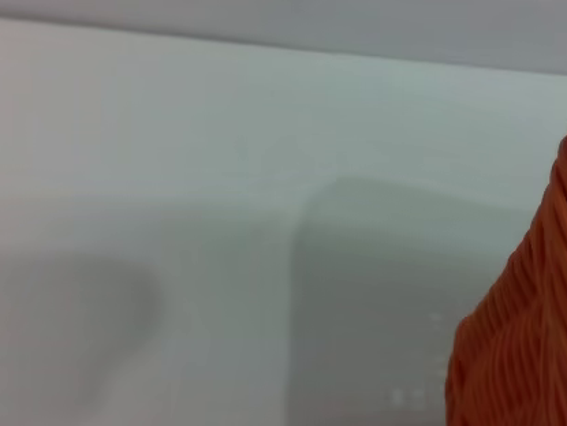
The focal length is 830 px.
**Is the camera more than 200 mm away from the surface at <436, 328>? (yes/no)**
Yes.

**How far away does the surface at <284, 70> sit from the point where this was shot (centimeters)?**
That's 38 cm.

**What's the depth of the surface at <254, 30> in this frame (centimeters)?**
Roughly 36 cm from the viewpoint.

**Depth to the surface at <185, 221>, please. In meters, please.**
I'd say 0.32 m.

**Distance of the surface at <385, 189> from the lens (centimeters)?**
Roughly 37 cm from the viewpoint.

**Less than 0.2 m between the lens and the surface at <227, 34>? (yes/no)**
No.

